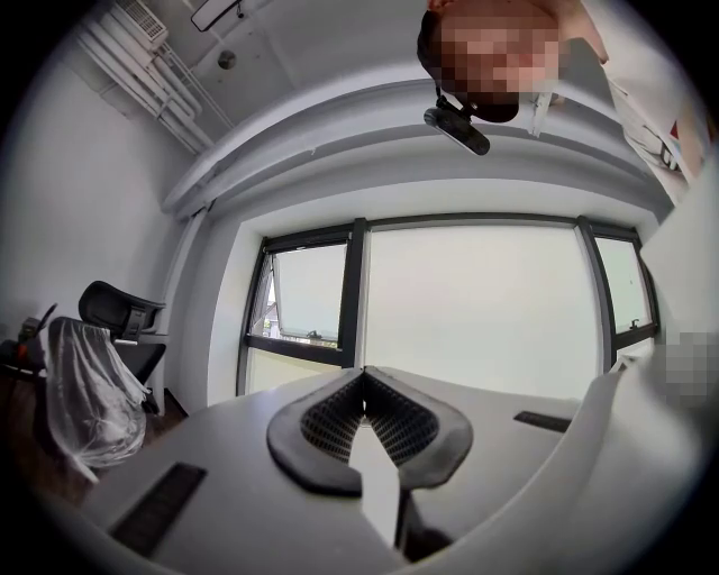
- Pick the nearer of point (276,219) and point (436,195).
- point (436,195)
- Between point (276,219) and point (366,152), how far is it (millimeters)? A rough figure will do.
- 774 mm
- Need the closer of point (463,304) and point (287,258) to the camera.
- point (463,304)
